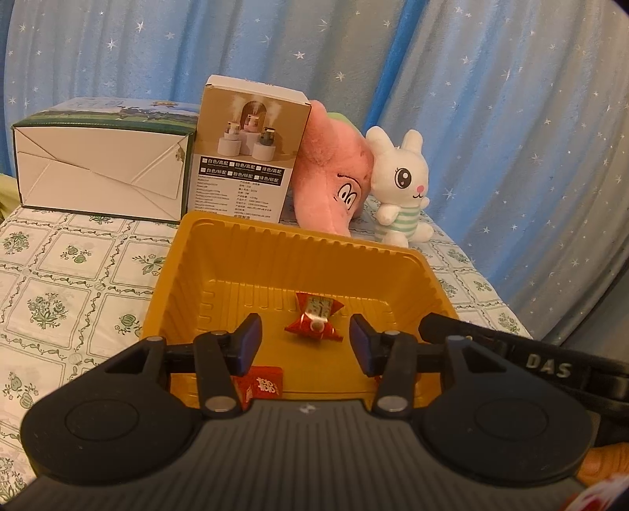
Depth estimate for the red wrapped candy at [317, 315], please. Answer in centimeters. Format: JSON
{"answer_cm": 26.7}

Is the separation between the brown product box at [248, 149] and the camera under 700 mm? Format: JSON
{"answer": true}

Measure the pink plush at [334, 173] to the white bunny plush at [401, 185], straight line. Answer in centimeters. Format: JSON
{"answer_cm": 9.8}

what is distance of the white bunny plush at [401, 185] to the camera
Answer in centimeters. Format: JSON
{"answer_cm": 40.1}

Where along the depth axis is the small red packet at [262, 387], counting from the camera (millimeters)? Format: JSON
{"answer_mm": 193}

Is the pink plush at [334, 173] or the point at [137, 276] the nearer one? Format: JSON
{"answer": "point at [137, 276]"}

